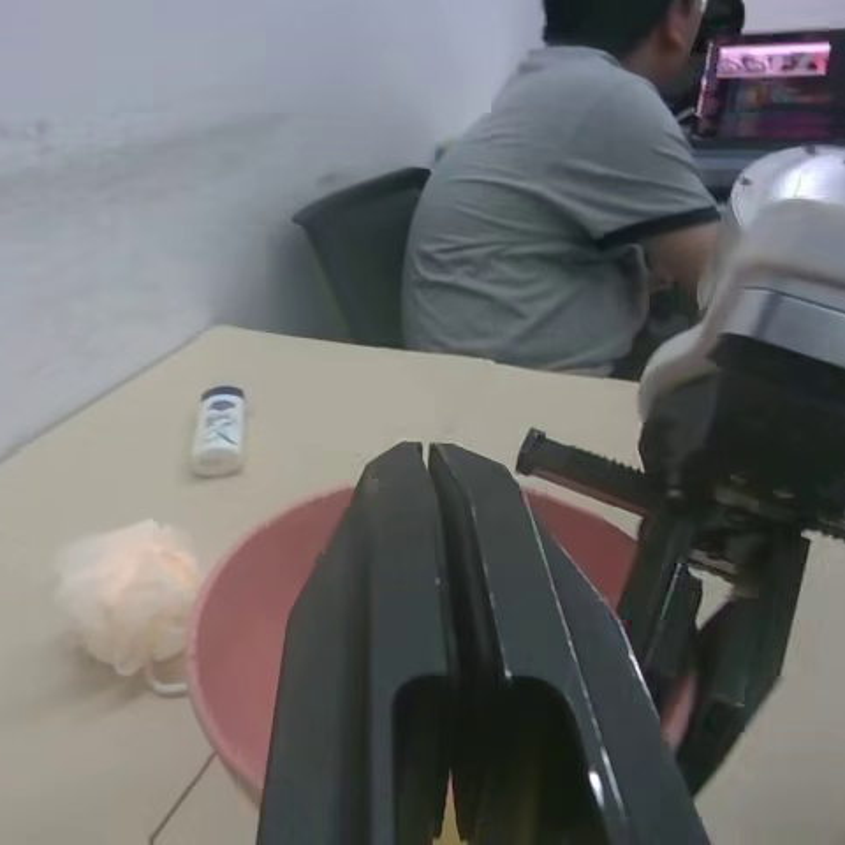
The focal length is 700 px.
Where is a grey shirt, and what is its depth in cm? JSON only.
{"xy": [555, 194], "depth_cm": 88.6}
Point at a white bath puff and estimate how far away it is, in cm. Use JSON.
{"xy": [129, 588], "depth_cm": 40.3}
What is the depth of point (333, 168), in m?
0.994
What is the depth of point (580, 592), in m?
0.066
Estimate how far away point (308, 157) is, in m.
0.945
